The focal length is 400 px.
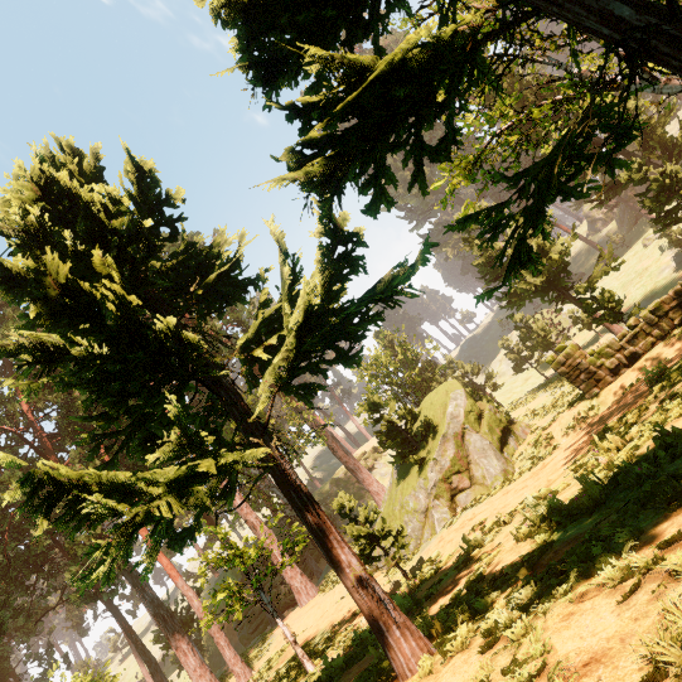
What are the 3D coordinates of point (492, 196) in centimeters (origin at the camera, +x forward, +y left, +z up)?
(6785, -2456, 2354)

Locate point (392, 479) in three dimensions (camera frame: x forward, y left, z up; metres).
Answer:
(22.15, -2.81, -7.69)

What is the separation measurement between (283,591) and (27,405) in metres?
28.9

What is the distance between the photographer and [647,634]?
2349 millimetres

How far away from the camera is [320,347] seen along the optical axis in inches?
237

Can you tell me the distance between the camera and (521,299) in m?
29.4

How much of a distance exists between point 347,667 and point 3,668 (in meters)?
40.7

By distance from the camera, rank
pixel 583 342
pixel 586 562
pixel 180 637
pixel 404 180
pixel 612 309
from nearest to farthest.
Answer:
pixel 586 562 → pixel 612 309 → pixel 180 637 → pixel 583 342 → pixel 404 180

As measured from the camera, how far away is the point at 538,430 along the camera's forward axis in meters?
18.6

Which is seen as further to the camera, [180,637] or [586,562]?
[180,637]

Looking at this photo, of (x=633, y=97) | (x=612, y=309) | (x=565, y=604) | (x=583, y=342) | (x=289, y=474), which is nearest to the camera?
(x=565, y=604)

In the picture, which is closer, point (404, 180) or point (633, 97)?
point (633, 97)

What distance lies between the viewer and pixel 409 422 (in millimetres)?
19789

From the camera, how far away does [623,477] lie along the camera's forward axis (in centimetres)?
597

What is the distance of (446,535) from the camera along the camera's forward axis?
14721 mm

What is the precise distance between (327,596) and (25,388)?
20.4m

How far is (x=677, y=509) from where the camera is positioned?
3789 mm

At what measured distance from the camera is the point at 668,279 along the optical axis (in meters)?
38.7

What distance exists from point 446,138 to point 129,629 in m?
33.0

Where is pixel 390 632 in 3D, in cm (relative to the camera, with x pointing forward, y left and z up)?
(491, -60, -362)

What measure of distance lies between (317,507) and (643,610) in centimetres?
389

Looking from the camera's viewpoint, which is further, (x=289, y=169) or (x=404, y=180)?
(x=404, y=180)

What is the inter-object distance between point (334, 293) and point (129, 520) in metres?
3.47
